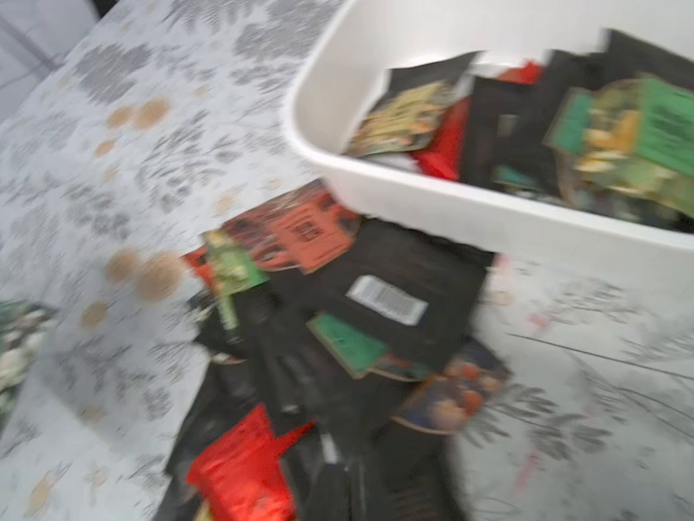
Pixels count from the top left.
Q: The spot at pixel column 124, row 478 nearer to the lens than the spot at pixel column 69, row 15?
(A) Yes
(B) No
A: A
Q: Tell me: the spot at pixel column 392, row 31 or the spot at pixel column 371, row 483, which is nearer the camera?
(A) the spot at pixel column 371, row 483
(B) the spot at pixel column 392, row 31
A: A
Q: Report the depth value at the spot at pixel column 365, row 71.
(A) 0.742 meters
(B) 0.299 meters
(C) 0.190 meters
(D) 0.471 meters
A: B
